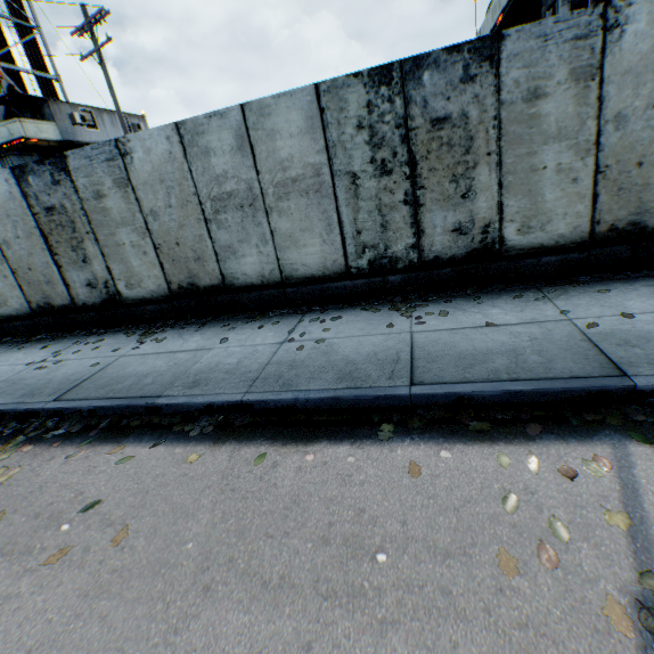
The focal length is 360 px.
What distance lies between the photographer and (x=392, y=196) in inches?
225

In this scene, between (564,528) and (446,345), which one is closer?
(564,528)

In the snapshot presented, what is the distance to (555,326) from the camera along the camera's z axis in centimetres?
431

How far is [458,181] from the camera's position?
543 centimetres

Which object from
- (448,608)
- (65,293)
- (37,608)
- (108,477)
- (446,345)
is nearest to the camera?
(448,608)

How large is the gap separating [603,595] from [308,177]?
227 inches

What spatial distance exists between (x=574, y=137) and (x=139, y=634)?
6.85m

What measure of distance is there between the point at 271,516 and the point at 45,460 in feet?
9.82

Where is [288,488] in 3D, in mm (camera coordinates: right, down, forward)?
(-314, 1328, 3023)

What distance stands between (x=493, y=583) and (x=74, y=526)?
322cm

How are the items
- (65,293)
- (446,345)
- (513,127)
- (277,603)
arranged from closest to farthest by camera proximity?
(277,603)
(446,345)
(513,127)
(65,293)

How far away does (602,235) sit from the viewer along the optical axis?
530cm

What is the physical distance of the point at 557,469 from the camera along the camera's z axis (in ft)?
8.82

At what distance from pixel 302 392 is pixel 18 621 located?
2.65 metres

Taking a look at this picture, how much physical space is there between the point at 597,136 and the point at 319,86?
3.90 m

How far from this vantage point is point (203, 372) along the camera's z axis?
16.4 feet

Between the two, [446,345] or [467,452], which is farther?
[446,345]

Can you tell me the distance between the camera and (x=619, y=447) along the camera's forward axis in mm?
2774

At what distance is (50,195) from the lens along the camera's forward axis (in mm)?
7029

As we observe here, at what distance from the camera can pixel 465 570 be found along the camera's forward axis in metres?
2.17

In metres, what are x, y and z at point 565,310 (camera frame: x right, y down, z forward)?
(3.01, -0.21, 4.58)

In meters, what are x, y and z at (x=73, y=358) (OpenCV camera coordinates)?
(-4.55, 0.56, 6.59)
